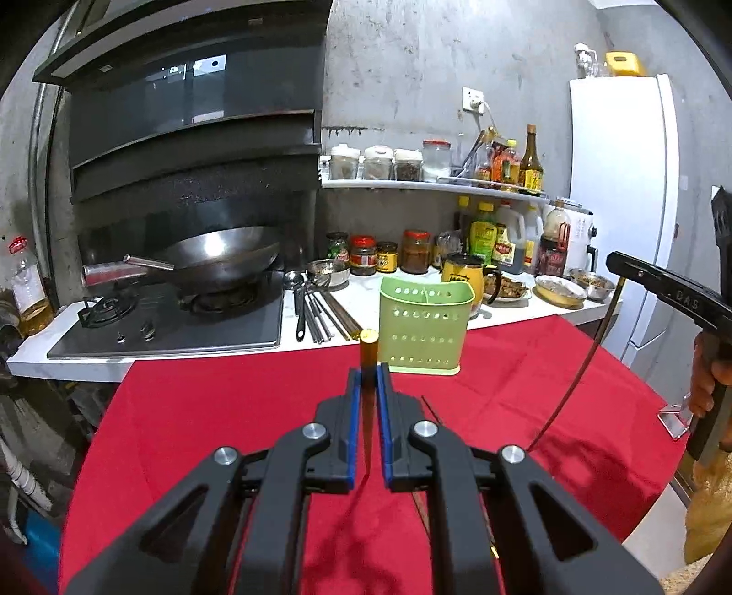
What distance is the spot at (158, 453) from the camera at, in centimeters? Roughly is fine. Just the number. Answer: 26
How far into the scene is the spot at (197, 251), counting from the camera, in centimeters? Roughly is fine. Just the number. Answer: 67
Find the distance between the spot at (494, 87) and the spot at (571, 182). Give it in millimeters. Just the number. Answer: 558
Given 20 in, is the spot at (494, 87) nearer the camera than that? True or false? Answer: false
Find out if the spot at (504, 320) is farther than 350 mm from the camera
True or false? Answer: true
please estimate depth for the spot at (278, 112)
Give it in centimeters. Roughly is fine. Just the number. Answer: 60
